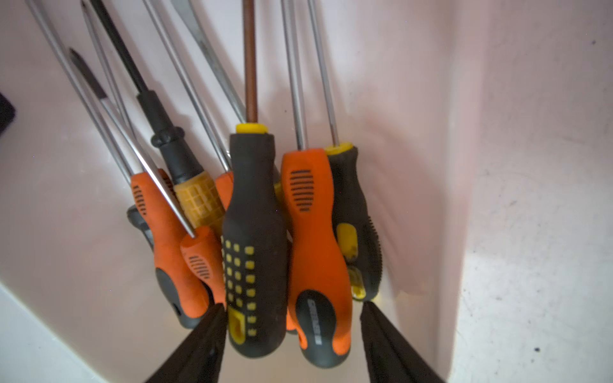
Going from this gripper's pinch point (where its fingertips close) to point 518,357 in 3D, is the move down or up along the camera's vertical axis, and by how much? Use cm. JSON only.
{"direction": "down", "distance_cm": 4.3}

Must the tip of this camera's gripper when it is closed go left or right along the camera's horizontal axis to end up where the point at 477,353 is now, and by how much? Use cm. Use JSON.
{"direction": "right", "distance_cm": 11.1}

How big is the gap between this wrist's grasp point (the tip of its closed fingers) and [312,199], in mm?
48

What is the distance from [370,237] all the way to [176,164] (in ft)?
0.36

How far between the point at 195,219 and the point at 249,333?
63 millimetres

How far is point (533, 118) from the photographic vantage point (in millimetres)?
113

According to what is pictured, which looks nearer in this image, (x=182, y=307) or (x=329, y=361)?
(x=329, y=361)

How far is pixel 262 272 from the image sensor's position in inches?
3.44

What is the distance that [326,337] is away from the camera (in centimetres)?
9.4

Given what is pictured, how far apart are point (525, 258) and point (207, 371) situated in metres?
0.17

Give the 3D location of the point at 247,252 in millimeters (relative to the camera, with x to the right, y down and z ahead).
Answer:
(-20, 23, 86)

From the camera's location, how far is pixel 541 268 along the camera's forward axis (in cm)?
12.0

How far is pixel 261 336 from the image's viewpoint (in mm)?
89

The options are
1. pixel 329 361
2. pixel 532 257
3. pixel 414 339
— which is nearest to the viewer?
pixel 329 361

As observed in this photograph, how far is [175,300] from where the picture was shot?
12.4 cm

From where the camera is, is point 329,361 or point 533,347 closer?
point 329,361

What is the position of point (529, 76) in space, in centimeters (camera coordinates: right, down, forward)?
(11.9, -5.5, 11.1)

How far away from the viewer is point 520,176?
0.12m

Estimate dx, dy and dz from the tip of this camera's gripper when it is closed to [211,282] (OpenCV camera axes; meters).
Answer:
(-0.049, -0.003, 0.025)

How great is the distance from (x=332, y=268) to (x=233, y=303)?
0.04 metres

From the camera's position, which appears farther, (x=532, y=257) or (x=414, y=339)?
(x=414, y=339)

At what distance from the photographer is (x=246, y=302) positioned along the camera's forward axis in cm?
8.7

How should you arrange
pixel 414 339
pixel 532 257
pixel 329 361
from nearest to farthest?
pixel 329 361 → pixel 532 257 → pixel 414 339

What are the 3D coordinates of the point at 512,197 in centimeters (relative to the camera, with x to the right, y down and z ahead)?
(11.8, 0.3, 11.9)

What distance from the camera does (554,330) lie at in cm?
12.3

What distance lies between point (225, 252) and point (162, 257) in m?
0.06

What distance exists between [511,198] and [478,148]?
0.03 meters
